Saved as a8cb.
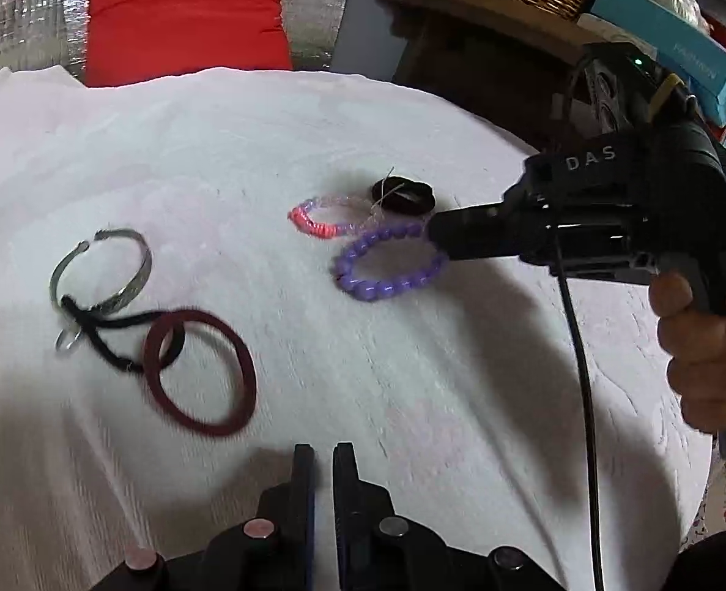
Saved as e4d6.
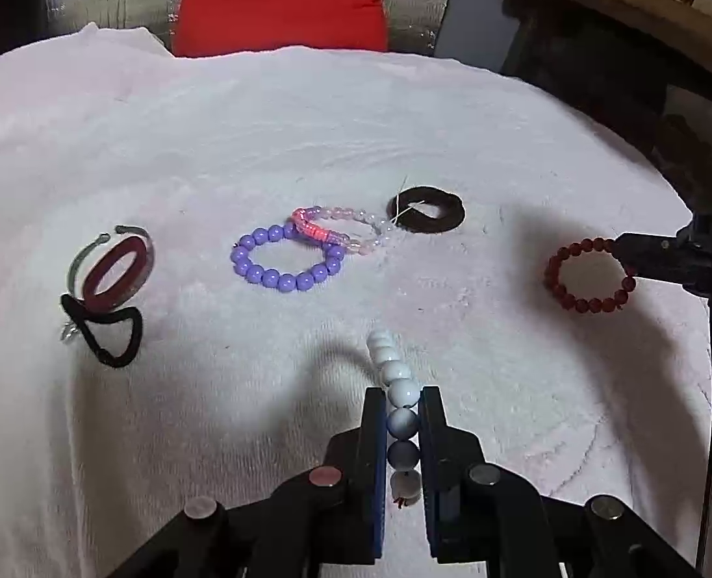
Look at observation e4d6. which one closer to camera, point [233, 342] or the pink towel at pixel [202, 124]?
Point [233, 342]

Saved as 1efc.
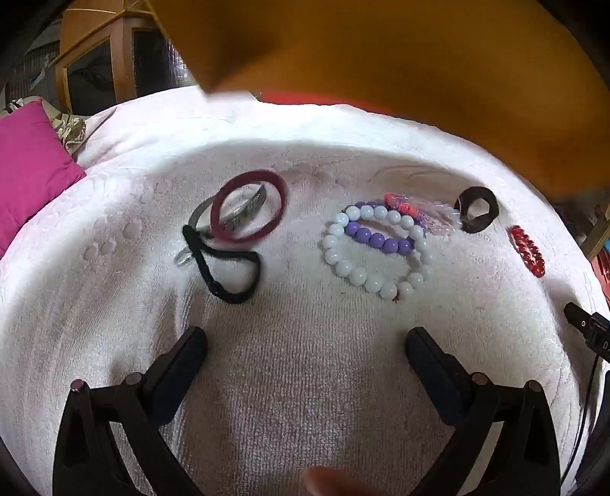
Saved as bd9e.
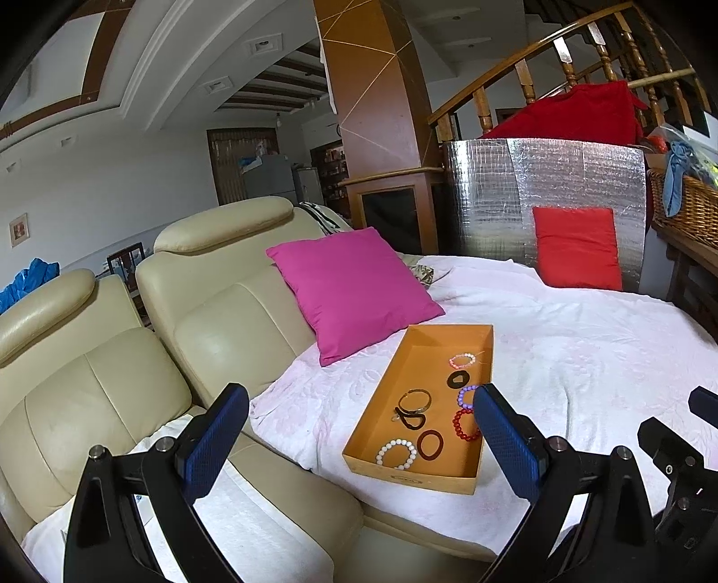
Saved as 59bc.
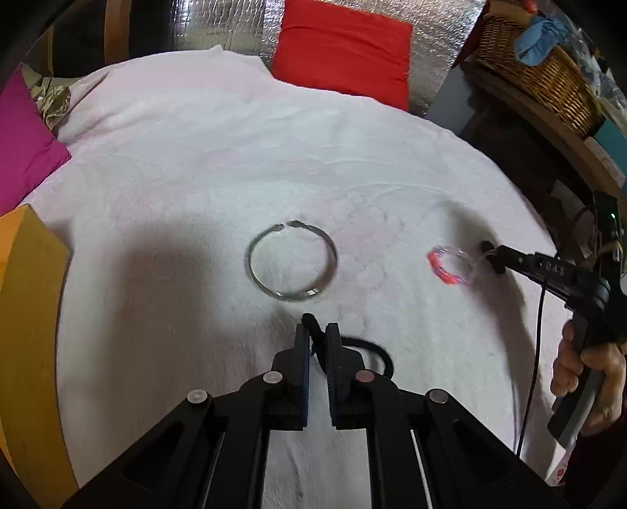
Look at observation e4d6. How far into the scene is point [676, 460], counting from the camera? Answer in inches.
6.2 inches

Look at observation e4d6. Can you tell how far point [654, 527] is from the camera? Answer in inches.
5.2 inches

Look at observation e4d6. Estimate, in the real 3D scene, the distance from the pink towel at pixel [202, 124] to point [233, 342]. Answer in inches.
9.6 inches

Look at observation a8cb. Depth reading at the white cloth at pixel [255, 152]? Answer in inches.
11.1 inches

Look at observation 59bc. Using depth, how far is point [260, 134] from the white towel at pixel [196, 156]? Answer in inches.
3.2 inches

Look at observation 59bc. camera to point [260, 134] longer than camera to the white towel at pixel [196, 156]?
Yes

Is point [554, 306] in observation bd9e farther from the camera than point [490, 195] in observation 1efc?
Yes

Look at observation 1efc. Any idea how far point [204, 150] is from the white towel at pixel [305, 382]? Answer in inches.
11.3 inches

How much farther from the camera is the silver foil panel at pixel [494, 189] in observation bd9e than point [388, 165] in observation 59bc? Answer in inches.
32.2 inches

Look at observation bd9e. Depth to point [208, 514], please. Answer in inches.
11.7 inches

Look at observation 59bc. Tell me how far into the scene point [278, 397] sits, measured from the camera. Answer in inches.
2.7 inches

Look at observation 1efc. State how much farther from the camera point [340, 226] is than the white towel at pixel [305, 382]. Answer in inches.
2.5 inches

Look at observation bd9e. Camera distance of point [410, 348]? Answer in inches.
25.1 inches

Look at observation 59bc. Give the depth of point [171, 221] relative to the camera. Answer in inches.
6.3 inches

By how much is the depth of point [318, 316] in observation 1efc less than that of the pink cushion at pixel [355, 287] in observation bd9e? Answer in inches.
23.7 inches

